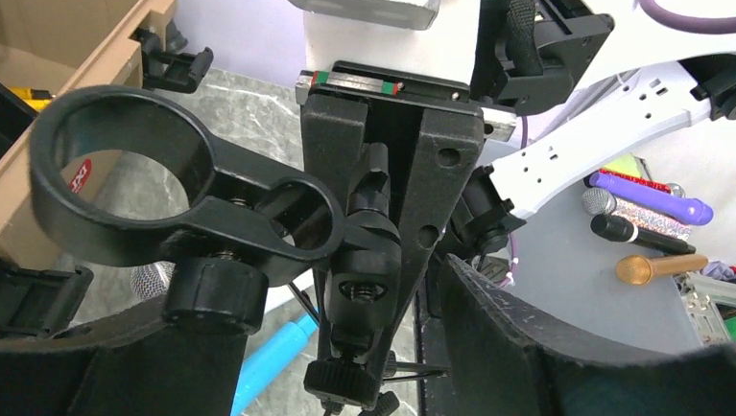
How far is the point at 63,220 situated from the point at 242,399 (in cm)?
35.6

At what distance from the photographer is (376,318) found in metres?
0.11

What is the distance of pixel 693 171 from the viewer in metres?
1.09

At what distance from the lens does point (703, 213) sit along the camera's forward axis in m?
0.74

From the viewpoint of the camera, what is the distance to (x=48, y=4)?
45.7 centimetres

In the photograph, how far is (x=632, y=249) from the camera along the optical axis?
724 mm

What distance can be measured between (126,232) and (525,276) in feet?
1.99

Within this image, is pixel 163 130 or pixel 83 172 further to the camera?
pixel 83 172

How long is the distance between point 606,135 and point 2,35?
69.0cm

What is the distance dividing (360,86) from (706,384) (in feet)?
0.40

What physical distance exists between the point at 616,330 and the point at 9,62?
2.923 feet

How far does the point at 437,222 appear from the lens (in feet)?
0.50

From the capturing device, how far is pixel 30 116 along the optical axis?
0.39m

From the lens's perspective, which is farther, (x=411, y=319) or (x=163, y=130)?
(x=411, y=319)

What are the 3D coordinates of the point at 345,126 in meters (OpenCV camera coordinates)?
(-0.007, -0.026, 0.133)

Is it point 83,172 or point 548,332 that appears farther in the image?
point 83,172

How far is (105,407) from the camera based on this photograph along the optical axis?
6.1 centimetres

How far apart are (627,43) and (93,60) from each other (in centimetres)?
39.6

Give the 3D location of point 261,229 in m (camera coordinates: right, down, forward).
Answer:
(-0.022, 0.004, 0.084)

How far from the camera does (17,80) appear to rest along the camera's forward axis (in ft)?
1.61

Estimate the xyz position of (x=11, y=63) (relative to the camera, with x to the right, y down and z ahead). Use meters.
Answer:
(-0.435, -0.176, 0.499)

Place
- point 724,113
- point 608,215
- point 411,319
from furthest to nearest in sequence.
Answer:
point 608,215
point 411,319
point 724,113

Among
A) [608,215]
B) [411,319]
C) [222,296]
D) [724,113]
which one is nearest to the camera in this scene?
[222,296]
